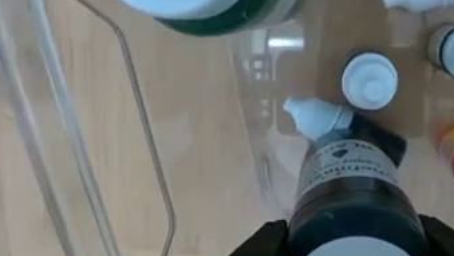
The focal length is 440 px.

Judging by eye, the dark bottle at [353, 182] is 0.093 meters from the camera.
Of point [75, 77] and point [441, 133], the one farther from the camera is point [75, 77].
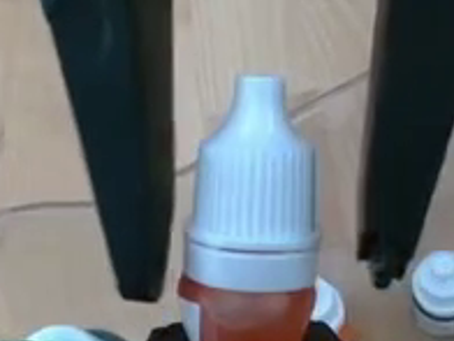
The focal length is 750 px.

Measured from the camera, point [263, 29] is 0.331 meters away.
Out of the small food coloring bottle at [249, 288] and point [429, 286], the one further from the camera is point [429, 286].
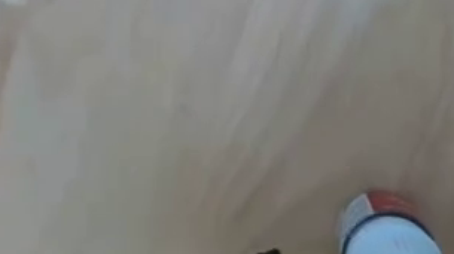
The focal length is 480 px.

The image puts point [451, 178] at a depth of 0.104 meters.
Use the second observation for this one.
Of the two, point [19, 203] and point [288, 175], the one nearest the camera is point [288, 175].
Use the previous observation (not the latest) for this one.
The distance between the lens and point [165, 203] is 0.099 meters.
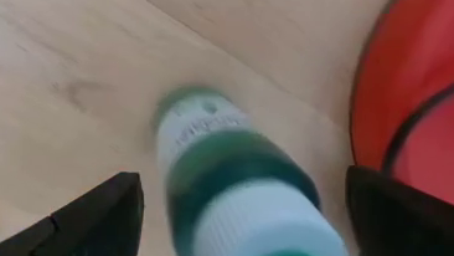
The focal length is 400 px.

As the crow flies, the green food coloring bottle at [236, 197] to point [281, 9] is 0.097 meters.
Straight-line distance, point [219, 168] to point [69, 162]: 0.086 meters.
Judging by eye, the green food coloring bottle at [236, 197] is 0.083 meters from the camera.
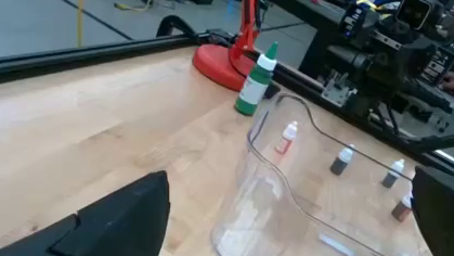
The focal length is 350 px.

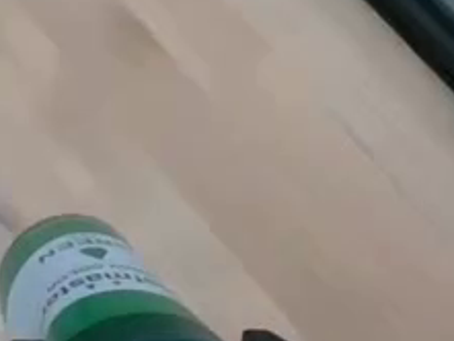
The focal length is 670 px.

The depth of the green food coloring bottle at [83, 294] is 0.101 meters.
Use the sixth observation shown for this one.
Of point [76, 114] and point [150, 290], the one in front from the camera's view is point [150, 290].
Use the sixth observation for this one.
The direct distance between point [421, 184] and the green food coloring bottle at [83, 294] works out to 0.311 meters.
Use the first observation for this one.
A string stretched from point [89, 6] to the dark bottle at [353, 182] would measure 0.135 meters.
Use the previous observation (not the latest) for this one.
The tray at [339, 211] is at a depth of 0.417 meters.
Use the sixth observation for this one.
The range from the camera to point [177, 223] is 0.352 meters.
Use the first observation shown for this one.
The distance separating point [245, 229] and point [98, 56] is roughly 0.095 meters.
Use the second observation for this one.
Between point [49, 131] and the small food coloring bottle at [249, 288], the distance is 0.258 meters.
